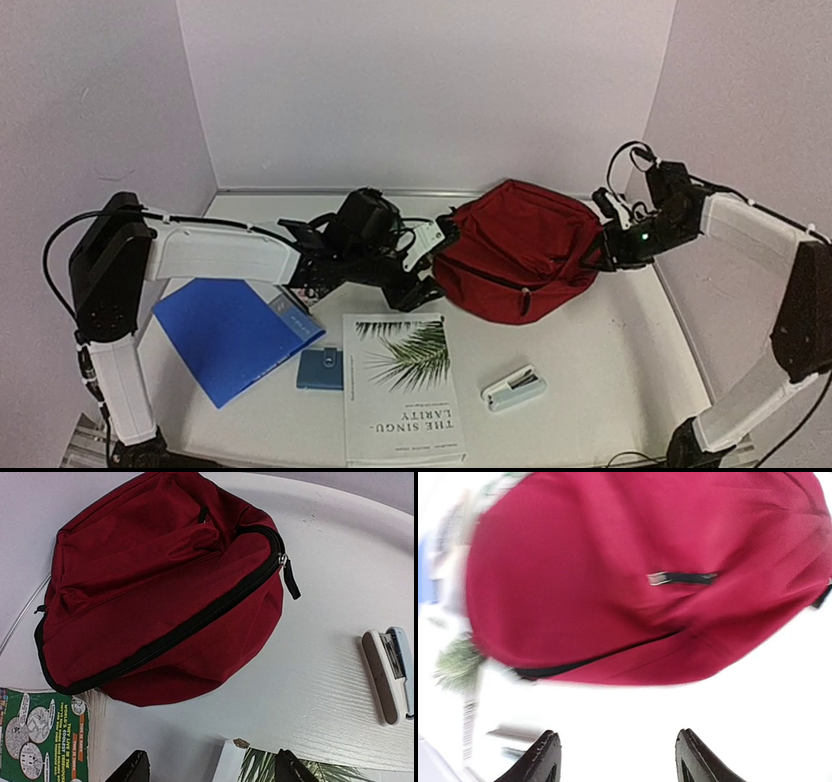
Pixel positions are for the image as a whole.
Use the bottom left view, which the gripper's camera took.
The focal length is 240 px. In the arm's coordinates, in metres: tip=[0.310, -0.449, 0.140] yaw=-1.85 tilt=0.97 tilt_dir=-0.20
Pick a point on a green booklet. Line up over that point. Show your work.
Green booklet: pixel (43, 742)
Going straight down, the gripper lands at: (229, 763)
Gap right in the image ≈ -0.211 m
Gap up in the image ≈ 0.001 m
Image right, in the arm's axes = (cos(yaw), sin(yaw)) = (cos(-1.85), sin(-1.85)) = (-0.276, -0.961)
Image up, in the arm's axes = (-sin(yaw), cos(yaw)) = (0.961, -0.276)
Move = gap right × image right + gap up × image up = -0.211 × (-0.276, -0.961) + 0.001 × (0.961, -0.276) = (0.059, 0.202) m
Target = tip + move = (0.310, -0.449) + (0.059, 0.202) = (0.369, -0.247) m
Distance to move = √(0.059² + 0.202²) = 0.210 m
Lined up before the move (within 0.02 m)? 0.210 ≥ 0.02, so no
